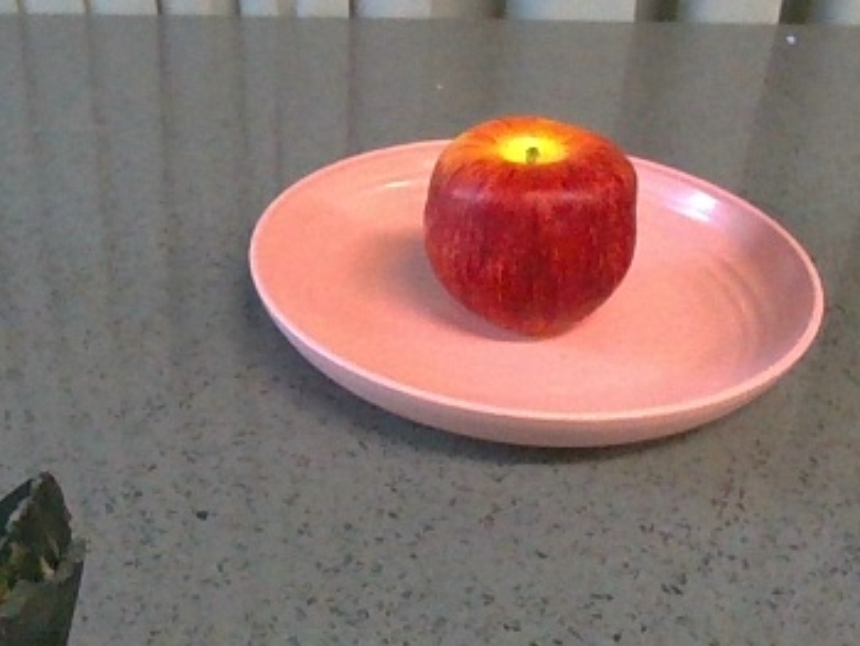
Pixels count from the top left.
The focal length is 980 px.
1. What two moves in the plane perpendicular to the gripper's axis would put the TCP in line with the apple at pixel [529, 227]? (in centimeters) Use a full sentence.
In the tool frame, pointing the fingers straight at the apple at pixel [529, 227] calls for a shift of 3.9 centimeters right and 6.8 centimeters down.
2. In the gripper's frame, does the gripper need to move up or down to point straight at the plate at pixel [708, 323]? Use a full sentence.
In the gripper's frame, the vertical direction toward the plate at pixel [708, 323] is down.
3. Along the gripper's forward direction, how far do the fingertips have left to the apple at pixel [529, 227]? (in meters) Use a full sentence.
The forward distance from the fingertips along the tool axis to the apple at pixel [529, 227] is 0.194 meters.
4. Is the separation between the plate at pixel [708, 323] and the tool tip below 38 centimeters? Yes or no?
yes
